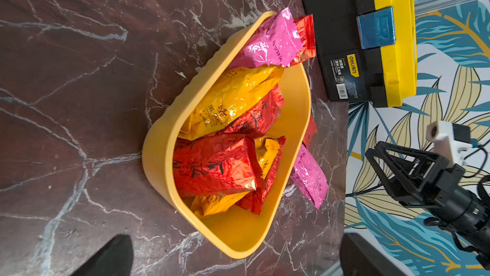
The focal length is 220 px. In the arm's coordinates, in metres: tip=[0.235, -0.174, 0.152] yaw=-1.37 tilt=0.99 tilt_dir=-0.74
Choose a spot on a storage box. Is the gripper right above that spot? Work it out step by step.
Storage box: pixel (157, 160)
Going straight down, the gripper lands at: (105, 187)
Gap right in the image ≈ 0.017 m
Gap up in the image ≈ 0.023 m
Image right, in the arm's axes = (cos(yaw), sin(yaw)) = (cos(-1.37), sin(-1.37)) = (0.199, -0.980)
Image up, in the arm's axes = (-sin(yaw), cos(yaw)) = (0.980, 0.199)
Move = gap right · image right + gap up · image up = 0.017 · (0.199, -0.980) + 0.023 · (0.980, 0.199) = (0.026, -0.012) m
New position = tip + move = (0.235, -0.174) + (0.026, -0.012) = (0.261, -0.186) m
Distance to move = √(0.026² + (-0.012)²) = 0.029 m
Lined up (within 0.02 m)? 0.029 ≥ 0.02, so no
